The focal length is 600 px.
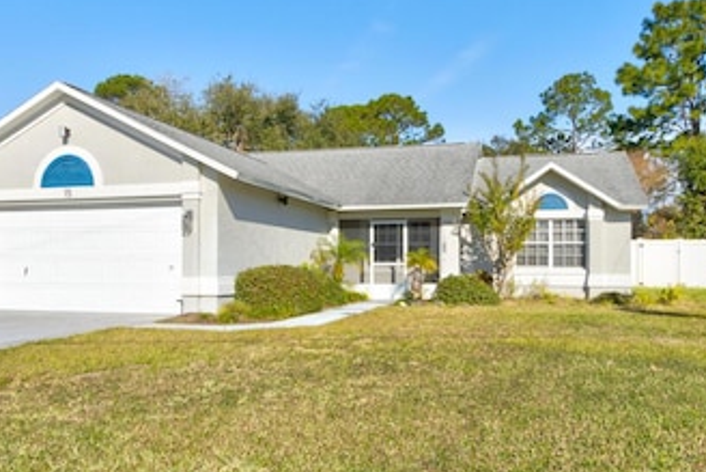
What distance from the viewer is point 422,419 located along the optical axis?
5011 millimetres

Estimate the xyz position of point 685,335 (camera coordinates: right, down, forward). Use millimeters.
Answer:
(5377, 1609, 9627)

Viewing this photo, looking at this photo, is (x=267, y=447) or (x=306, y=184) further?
(x=306, y=184)

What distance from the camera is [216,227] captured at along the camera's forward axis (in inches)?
500

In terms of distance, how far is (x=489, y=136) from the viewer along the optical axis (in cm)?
4482

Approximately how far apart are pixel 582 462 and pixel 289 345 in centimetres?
551

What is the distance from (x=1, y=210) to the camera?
14452mm

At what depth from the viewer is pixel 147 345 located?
8.87 metres

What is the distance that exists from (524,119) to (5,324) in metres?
37.6

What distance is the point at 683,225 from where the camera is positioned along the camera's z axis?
24.7m

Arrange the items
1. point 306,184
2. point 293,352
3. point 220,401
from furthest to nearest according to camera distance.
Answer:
point 306,184 > point 293,352 > point 220,401

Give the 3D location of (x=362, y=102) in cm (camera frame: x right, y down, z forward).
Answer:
(71, -959, 4342)

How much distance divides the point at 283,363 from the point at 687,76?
29892 mm

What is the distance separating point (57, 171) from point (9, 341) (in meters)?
5.62

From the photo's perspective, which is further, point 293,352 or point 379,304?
point 379,304

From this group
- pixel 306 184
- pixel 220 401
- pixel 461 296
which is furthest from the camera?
pixel 306 184

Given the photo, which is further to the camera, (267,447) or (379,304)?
(379,304)

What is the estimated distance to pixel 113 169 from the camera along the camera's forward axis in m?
13.6

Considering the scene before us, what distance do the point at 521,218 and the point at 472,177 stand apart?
2720 mm

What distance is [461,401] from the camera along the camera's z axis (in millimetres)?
5534

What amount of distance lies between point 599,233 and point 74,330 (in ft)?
44.4

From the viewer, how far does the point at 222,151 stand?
52.1ft

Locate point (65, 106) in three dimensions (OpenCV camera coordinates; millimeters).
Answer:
(-6603, -2956, 13905)
